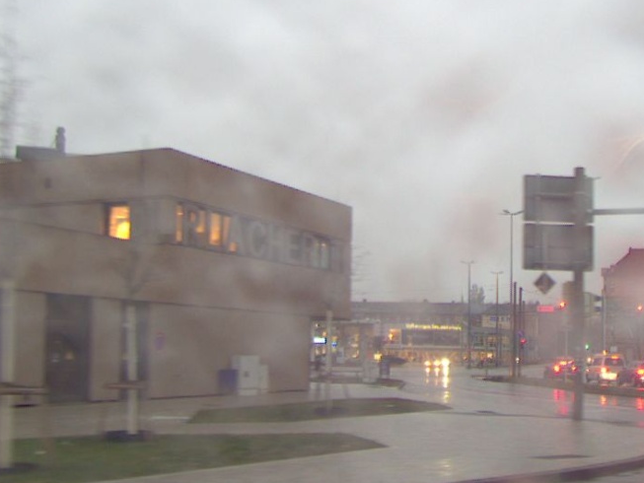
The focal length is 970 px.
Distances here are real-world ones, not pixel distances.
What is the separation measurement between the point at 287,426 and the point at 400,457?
6.66 m

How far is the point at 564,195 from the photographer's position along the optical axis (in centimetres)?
2491

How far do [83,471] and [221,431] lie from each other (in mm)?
6876

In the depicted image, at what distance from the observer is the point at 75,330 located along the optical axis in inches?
1078

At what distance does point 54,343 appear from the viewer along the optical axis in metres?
26.6

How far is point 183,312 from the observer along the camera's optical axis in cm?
3138

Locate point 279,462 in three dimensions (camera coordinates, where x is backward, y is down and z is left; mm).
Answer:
(-12181, 2698, 531)

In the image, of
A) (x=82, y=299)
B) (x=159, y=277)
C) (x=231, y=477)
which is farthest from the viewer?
(x=159, y=277)

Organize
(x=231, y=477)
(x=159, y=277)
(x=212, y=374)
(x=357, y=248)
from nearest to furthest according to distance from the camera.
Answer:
(x=231, y=477), (x=357, y=248), (x=159, y=277), (x=212, y=374)

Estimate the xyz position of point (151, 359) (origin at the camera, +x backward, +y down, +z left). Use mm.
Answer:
(-29640, 3449, 5152)

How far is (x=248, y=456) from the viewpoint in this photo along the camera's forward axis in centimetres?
1289

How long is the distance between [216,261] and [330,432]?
16.5 meters

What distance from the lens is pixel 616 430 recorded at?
17.3m

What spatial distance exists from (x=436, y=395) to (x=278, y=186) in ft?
38.1

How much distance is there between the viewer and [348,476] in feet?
33.9

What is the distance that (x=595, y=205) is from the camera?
24.7 m

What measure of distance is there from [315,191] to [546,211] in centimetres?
1558

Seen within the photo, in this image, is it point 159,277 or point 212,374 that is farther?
point 212,374

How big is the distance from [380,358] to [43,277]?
3626 centimetres

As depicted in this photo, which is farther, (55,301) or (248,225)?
(248,225)

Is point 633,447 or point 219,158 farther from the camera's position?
point 219,158

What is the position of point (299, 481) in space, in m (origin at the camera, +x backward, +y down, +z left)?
(-10.09, 2.42, 0.23)

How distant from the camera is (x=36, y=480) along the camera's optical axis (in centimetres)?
1074
